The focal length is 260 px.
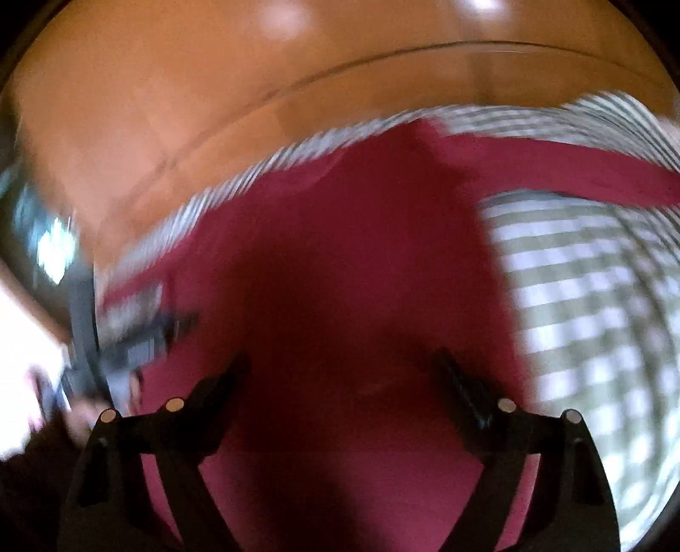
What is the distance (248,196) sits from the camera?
1.122 ft

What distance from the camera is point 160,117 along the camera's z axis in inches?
17.80

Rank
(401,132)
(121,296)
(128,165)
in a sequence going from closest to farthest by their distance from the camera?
(401,132) → (121,296) → (128,165)

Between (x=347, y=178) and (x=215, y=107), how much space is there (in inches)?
17.45

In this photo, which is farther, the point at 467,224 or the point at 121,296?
the point at 121,296

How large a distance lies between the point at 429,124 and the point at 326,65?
0.28 m

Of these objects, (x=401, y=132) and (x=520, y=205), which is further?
(x=401, y=132)

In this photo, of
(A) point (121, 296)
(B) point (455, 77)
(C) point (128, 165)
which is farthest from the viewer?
(C) point (128, 165)

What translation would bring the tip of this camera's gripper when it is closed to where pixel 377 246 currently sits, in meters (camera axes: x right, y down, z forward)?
(0.028, -0.061, 0.059)

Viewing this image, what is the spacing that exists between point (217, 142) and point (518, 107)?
2.097ft

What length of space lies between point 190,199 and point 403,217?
2.308 ft

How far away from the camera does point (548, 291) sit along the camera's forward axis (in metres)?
0.12

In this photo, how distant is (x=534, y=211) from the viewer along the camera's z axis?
0.527 feet

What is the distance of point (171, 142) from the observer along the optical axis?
1.697 ft

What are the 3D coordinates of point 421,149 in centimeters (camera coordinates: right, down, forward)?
(9.0, -14.0, 24.4)

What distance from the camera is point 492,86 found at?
1.097 ft

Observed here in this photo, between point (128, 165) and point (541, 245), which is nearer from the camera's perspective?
point (541, 245)

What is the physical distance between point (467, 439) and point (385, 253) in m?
0.14

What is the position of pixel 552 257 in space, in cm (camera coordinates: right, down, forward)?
(14.4, -1.6, 13.1)

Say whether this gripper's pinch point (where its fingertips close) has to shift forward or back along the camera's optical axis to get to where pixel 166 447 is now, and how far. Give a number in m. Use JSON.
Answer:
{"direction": "back", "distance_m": 0.078}

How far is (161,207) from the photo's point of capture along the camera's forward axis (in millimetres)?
694

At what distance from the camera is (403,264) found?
167 millimetres

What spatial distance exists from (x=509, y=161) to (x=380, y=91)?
0.33 m

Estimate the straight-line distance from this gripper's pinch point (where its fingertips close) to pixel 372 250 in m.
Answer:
0.09

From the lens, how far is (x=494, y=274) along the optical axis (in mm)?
135

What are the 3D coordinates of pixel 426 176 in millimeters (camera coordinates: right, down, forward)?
(81, -95, 214)

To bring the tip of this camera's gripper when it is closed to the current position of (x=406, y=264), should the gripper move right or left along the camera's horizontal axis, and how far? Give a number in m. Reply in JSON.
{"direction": "right", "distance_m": 0.044}
